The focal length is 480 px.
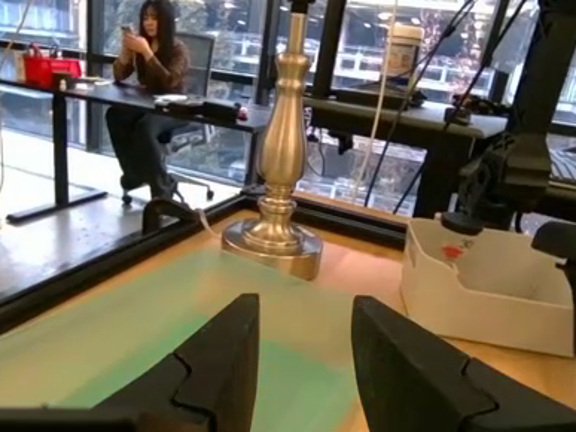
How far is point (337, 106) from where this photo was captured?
1.191 meters

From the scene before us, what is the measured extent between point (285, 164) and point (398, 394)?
479mm

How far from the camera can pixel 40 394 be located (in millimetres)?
332

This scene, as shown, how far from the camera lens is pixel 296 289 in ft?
1.401

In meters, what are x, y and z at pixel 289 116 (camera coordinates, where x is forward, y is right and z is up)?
(0.540, 0.001, 0.109)

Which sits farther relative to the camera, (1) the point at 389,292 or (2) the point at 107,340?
(1) the point at 389,292

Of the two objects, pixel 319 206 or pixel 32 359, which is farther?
pixel 319 206

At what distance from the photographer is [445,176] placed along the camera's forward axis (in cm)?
110.4

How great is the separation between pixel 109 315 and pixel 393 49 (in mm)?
1256

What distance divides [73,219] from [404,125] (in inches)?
90.67

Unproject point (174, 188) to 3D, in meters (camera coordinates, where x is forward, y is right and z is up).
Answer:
(3.267, -0.778, 0.187)

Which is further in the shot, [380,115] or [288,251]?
[380,115]

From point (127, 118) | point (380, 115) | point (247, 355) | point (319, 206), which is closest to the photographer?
point (247, 355)

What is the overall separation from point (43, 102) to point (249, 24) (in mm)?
1800

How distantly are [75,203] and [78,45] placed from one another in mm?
1444

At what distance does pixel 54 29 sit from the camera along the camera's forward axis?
3.706 metres

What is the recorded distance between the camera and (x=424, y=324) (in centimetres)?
50.9

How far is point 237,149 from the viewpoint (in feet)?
11.112

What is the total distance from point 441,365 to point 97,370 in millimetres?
355

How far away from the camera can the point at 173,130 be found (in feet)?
9.870

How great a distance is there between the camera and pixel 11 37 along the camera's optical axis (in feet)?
12.443

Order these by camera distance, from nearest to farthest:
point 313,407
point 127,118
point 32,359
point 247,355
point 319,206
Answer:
point 247,355 → point 32,359 → point 313,407 → point 319,206 → point 127,118

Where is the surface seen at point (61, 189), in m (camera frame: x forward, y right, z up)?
(2.936, -1.419, 0.163)
